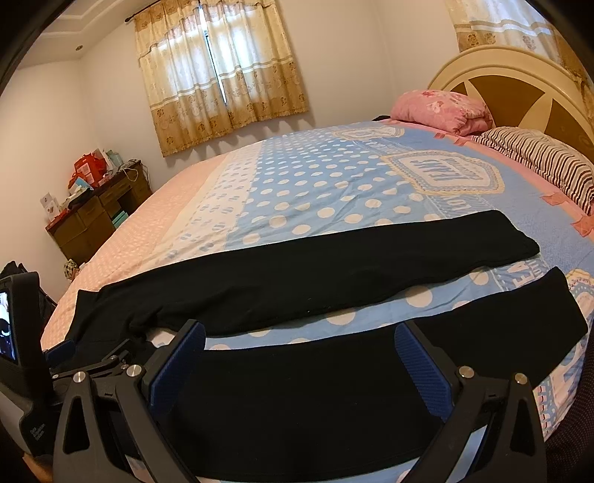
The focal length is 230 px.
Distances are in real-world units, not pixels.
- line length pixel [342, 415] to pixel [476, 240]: 29.7 centimetres
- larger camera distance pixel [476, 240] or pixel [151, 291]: pixel [151, 291]
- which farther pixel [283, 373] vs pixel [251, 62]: pixel [251, 62]
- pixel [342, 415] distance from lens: 14.8 centimetres
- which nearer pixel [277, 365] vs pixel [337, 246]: pixel [277, 365]
